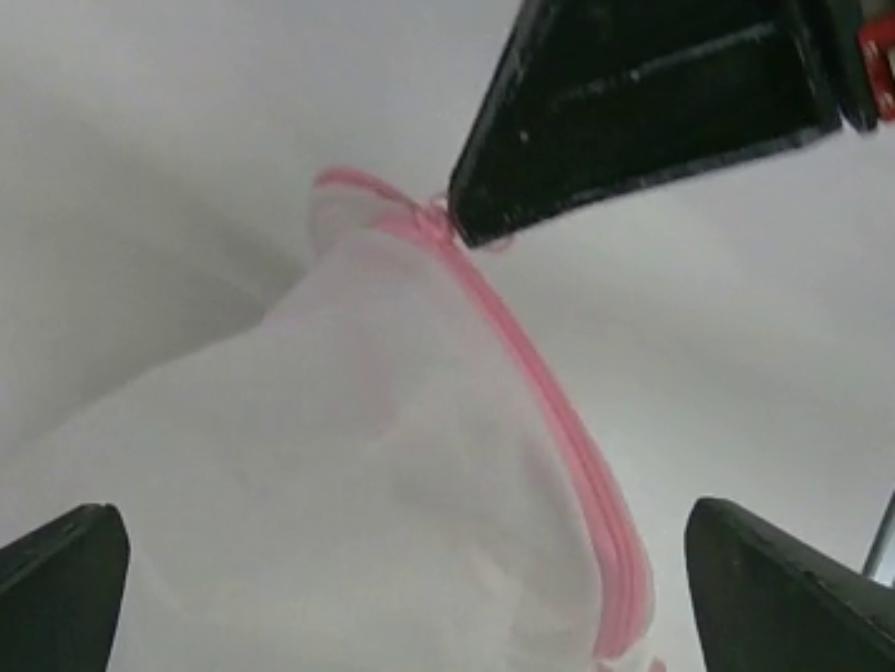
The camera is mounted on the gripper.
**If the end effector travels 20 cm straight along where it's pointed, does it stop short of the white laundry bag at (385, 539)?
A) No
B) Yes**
A)

